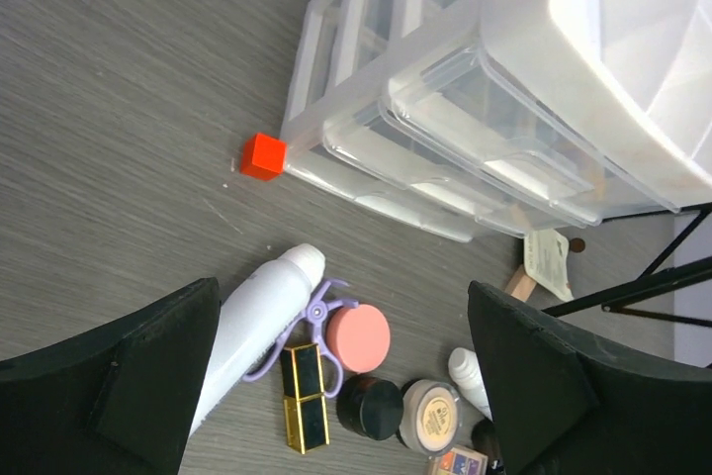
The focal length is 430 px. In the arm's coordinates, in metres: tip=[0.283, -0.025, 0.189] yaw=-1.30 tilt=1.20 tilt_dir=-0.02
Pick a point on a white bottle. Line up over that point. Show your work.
White bottle: at (270, 299)
Going straight down, the gripper lands at: (191, 315)
Gap right in the image ≈ 0.038 m
Gap up in the image ≈ 0.010 m
Image right, in the arm's axes = (cos(yaw), sin(yaw)) = (cos(-1.30), sin(-1.30)) = (0.267, -0.964)
Image up, in the arm's axes = (-sin(yaw), cos(yaw)) = (0.964, 0.267)
Move = gap right × image right + gap up × image up = 0.038 × (0.267, -0.964) + 0.010 × (0.964, 0.267) = (0.020, -0.034) m
Goal = tip + move = (0.283, -0.025) + (0.020, -0.034) = (0.303, -0.059) m
Distance to move = √(0.020² + (-0.034)²) = 0.039 m
Lined up already (within 0.02 m)? 0.039 ≥ 0.02, so no
